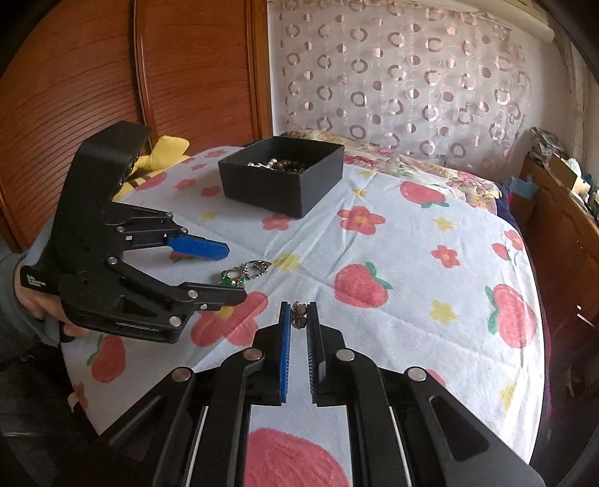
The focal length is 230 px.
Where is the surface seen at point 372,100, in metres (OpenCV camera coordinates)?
(0.636, -1.306, 1.589)

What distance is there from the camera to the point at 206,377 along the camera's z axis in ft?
0.226

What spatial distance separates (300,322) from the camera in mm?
124

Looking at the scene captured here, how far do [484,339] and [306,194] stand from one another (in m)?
0.232

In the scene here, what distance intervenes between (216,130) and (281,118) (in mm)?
1320

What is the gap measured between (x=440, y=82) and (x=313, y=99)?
1.173 m

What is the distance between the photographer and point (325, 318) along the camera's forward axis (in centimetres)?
17.0

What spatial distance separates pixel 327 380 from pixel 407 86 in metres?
2.097

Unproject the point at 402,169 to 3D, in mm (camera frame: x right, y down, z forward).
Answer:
(531, -428, 1042)

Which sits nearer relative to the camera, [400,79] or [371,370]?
[371,370]

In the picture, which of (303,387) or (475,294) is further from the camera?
(475,294)

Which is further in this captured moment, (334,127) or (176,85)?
(334,127)

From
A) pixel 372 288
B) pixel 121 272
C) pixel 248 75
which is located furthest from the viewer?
pixel 248 75

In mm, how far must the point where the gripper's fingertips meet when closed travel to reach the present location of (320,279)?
72

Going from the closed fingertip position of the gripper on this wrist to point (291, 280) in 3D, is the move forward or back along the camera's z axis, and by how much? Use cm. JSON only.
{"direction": "forward", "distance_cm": 7.0}

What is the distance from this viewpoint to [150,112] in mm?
656

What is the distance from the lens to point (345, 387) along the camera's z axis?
0.069 metres

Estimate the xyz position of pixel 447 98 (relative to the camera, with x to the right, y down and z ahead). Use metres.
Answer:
(1.198, -1.236, 1.248)

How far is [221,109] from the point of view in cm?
99.2

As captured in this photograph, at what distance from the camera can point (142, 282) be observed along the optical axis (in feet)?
0.388

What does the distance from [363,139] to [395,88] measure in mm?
593

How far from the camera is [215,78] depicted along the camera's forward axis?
0.855 m

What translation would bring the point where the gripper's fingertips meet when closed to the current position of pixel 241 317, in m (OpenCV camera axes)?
(-0.046, 0.014, 0.043)

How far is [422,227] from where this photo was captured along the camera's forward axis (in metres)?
0.248

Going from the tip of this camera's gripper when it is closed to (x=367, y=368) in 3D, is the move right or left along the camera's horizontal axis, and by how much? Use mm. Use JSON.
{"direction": "right", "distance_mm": 23}

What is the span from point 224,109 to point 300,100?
119.4cm

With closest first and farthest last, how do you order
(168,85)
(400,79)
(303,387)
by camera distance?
(303,387) < (168,85) < (400,79)
